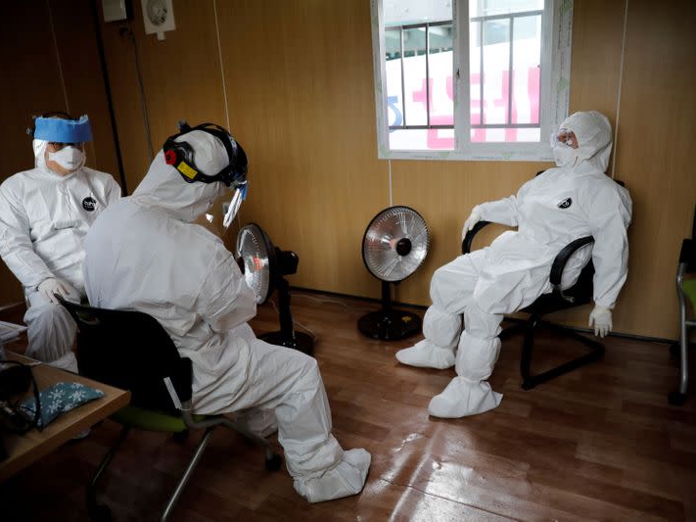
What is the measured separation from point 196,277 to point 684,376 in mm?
2196

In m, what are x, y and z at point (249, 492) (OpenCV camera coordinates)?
(-0.38, 0.89, 2.07)

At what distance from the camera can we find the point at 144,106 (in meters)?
4.55

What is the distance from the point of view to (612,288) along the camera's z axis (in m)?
2.44

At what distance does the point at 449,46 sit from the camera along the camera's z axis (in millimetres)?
3289

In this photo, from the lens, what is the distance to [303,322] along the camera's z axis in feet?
11.8

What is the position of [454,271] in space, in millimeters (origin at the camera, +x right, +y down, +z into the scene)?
(559, 56, 2794)

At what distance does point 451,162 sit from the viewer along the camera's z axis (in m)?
3.30

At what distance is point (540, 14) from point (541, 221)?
115 centimetres

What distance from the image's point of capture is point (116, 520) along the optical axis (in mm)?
1978

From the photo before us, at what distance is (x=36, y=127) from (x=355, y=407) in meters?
2.04

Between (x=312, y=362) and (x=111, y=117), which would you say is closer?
(x=312, y=362)

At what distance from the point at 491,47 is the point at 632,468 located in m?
2.29

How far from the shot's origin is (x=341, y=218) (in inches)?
151

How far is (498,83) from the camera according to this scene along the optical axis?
315 cm

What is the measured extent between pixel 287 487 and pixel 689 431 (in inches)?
66.6

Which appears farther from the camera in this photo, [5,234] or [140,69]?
[140,69]

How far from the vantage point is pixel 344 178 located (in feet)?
12.3

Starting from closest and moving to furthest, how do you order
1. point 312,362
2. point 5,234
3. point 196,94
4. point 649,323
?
point 312,362, point 5,234, point 649,323, point 196,94

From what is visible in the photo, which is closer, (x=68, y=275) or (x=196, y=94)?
(x=68, y=275)

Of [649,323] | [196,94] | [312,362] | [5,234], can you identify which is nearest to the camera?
[312,362]

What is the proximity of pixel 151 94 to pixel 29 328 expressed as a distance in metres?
2.67

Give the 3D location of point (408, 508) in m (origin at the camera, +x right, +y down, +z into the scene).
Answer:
(0.22, 0.90, 1.94)
